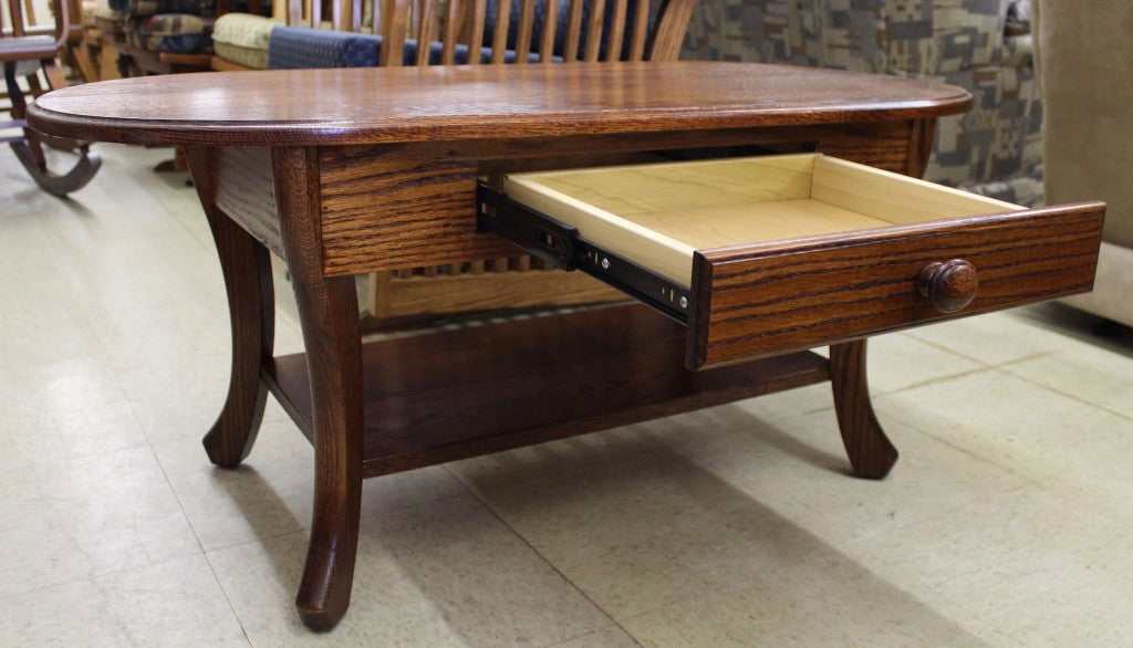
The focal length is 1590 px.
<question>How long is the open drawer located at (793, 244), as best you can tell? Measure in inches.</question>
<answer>23.2in.</answer>
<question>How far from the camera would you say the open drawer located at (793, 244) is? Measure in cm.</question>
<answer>141.8cm.</answer>
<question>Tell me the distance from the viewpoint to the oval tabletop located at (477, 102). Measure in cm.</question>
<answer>170.5cm.</answer>
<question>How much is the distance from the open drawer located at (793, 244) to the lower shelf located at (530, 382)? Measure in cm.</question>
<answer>62.7cm.</answer>
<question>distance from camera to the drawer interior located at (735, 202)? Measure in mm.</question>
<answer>1843mm.</answer>
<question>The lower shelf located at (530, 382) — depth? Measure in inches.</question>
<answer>77.8in.</answer>
